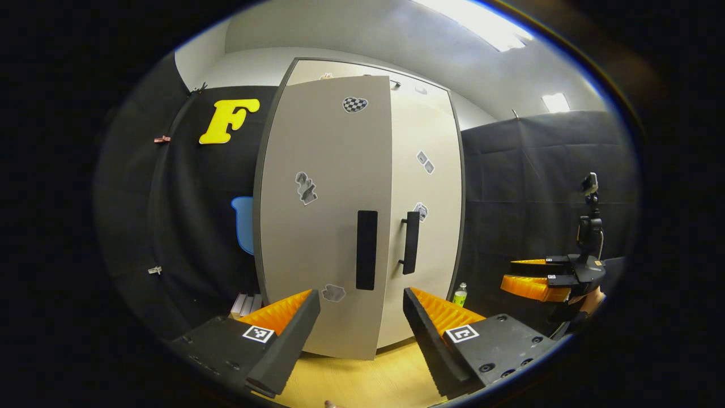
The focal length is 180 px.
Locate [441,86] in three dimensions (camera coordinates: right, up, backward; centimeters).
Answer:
(30.0, 50.6, -48.9)

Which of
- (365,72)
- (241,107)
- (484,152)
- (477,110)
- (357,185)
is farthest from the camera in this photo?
(477,110)

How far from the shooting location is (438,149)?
474 mm

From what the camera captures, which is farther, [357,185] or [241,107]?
[241,107]

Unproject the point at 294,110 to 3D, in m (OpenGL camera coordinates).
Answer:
(-0.153, 0.248, -0.342)

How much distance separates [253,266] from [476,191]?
1.536 m

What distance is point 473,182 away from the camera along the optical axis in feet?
3.820

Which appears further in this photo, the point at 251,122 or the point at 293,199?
the point at 251,122

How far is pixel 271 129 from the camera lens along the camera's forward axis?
35.2 cm

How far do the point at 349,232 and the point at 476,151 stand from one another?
1301 millimetres

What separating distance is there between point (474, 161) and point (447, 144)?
89.1 centimetres

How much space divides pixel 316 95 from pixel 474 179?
49.29 inches

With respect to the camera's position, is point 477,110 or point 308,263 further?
point 477,110

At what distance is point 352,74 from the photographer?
39.9 centimetres

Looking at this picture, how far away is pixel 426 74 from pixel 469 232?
1.979m

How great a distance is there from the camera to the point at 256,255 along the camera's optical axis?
13.70 inches

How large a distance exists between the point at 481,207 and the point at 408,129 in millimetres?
1014

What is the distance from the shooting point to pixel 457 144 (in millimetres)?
510

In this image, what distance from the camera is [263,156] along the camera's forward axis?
0.350m

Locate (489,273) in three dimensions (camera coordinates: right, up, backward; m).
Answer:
(0.879, -0.524, -0.933)

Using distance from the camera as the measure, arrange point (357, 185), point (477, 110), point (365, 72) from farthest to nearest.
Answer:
point (477, 110), point (365, 72), point (357, 185)

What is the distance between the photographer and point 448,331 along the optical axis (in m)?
0.066

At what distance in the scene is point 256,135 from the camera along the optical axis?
2.585 ft
